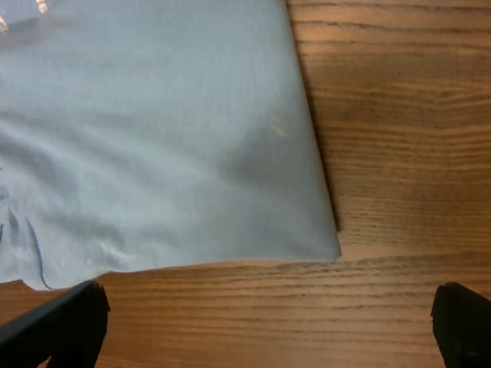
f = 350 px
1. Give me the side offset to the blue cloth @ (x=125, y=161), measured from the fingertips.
84 mm to the left.
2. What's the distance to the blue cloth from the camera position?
202 mm.
